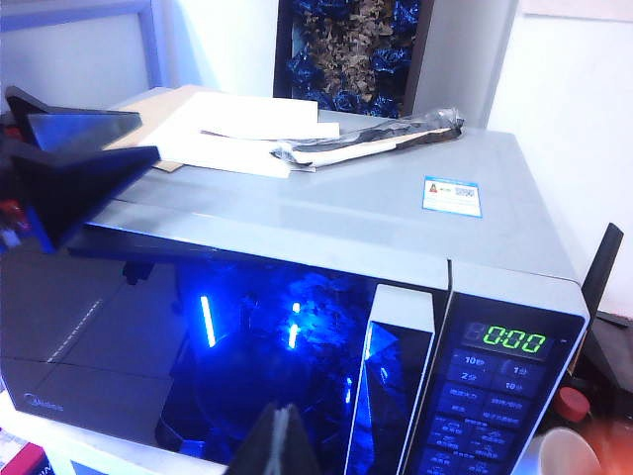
Let me know the depth of pixel (496, 360). I need it in meters.
Answer: 0.284
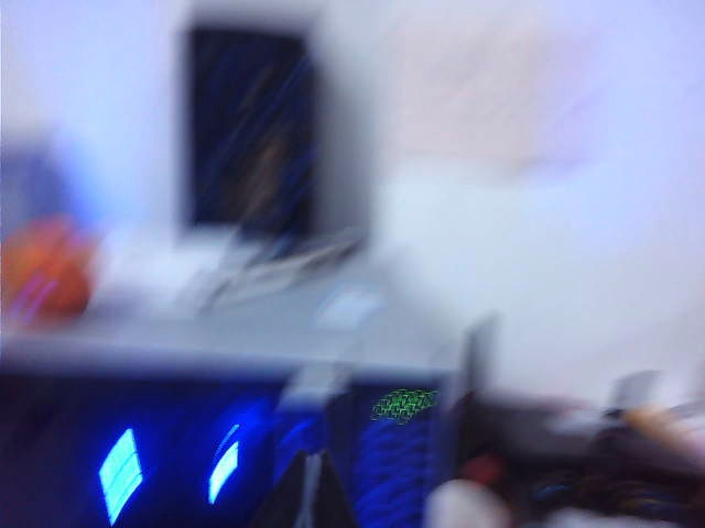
Let me know the depth of pixel (252, 217). I need it in meters.
Answer: 0.838
